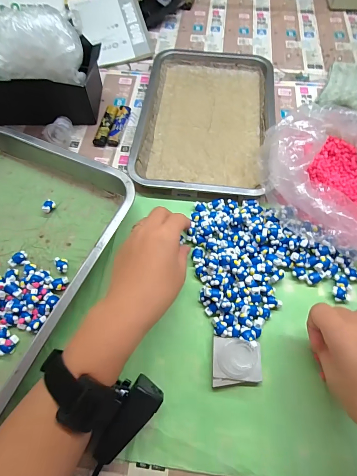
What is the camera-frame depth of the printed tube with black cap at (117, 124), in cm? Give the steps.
Opposite edges: (127, 106), (110, 146)
True size across the view ≈ 7.0 cm
Size in pixels = √((127 − 110)² + (146 − 106)²) = 43 px
Focal length ≈ 280 px
Distance from the camera = focal length × true size ÷ size in pixels = 280 × 7.0 ÷ 43 = 45.6 cm
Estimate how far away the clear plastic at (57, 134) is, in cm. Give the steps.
Opposite edges: (42, 131), (70, 142)
True size across the view ≈ 4.7 cm
Size in pixels = √((70 − 42)² + (142 − 131)²) = 30 px
Distance from the camera = focal length × true size ÷ size in pixels = 280 × 4.7 ÷ 30 = 43.9 cm
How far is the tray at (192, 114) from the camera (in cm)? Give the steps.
Opposite edges: (138, 123), (274, 123)
True size across the view ≈ 22.2 cm
Size in pixels = 274 − 138 = 136 px
Distance from the camera = focal length × true size ÷ size in pixels = 280 × 22.2 ÷ 136 = 45.7 cm
